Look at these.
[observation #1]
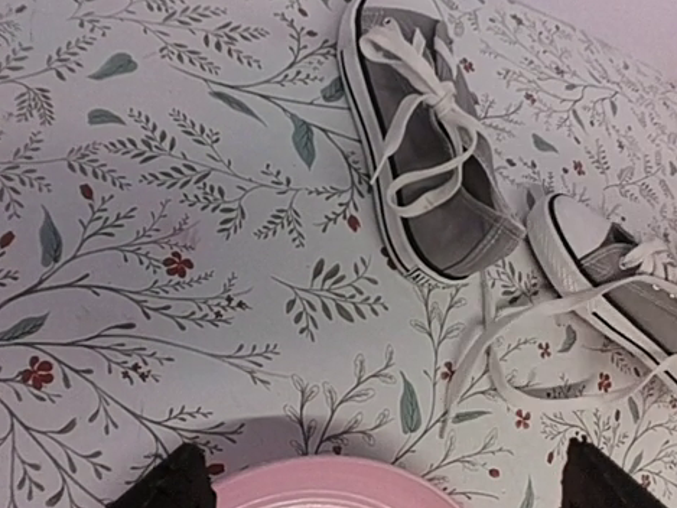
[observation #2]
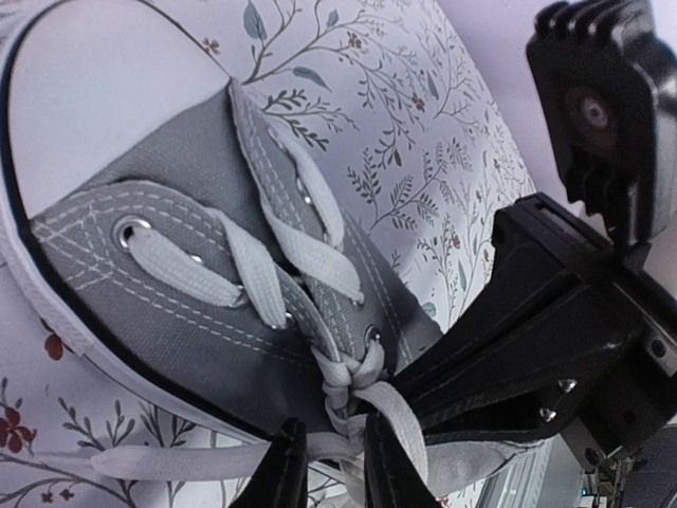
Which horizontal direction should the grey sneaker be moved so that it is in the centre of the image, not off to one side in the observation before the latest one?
Left
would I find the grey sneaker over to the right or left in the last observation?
Left
